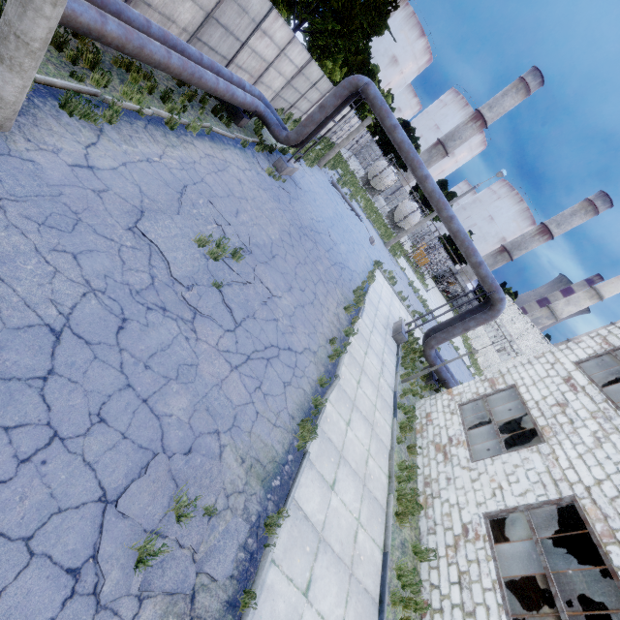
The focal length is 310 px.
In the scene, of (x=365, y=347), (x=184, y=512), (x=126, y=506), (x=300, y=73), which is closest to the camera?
(x=126, y=506)

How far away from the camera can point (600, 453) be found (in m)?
7.51

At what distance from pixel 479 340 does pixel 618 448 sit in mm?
39393

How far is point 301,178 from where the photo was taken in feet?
58.0

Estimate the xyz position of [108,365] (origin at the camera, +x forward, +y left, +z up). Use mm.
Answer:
(4371, 2848, -785)

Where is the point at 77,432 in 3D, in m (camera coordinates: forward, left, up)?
(3.71, 2.79, -1.47)

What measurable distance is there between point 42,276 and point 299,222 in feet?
34.6

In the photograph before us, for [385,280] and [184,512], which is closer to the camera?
[184,512]

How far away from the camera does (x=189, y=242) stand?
706 centimetres

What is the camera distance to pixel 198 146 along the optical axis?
975cm

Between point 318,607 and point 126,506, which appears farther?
point 318,607

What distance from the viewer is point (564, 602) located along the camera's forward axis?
41.3ft

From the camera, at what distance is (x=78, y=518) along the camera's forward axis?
11.0ft

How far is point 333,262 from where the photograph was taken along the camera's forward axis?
1469 centimetres

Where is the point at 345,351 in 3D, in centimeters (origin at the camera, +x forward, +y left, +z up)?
(1043, -119, -139)

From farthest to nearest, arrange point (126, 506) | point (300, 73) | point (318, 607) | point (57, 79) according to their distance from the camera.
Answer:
1. point (300, 73)
2. point (57, 79)
3. point (318, 607)
4. point (126, 506)

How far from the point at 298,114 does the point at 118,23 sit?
19924 millimetres

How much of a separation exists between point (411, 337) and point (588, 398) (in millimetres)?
9944

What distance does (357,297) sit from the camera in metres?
14.0

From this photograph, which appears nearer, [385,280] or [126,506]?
[126,506]

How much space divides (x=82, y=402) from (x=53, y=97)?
614cm

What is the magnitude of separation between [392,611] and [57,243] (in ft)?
30.2

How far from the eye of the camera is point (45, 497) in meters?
3.23
